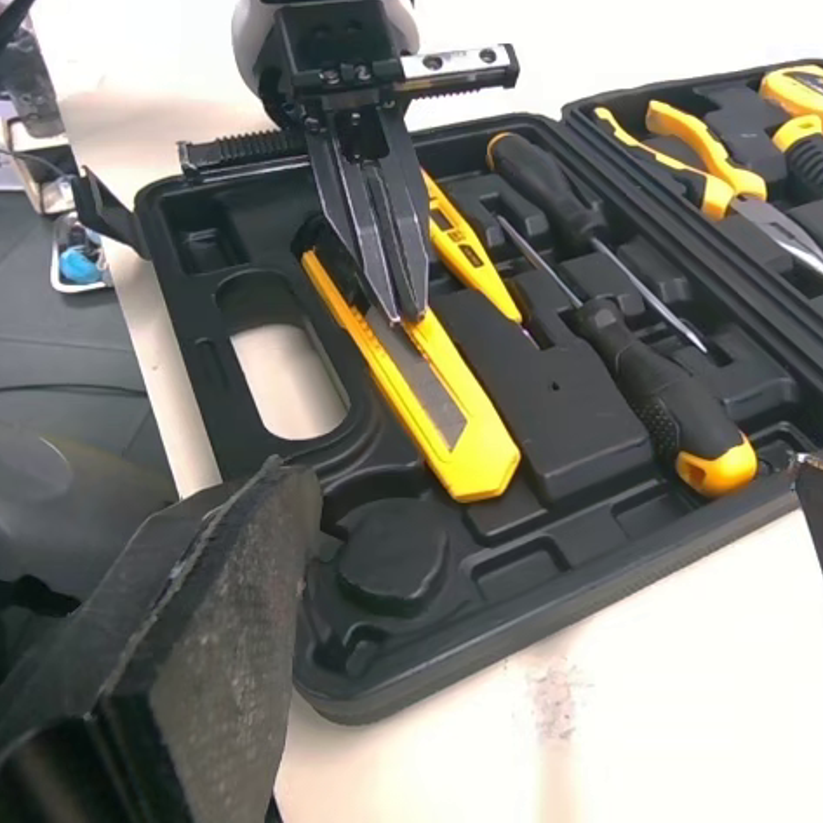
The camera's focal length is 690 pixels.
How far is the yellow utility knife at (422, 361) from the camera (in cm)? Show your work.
Real span ≈ 2.8 cm
Opposite edges: (380, 388), (452, 342)
Span in the image = √((452 − 380)² + (388 − 342)²) = 85 px
Depth = focal length × real span / span in the image = 690 × 2.8 / 85 = 22.7 cm
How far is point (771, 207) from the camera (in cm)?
30.1
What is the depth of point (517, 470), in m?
0.208
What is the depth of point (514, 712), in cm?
17.1
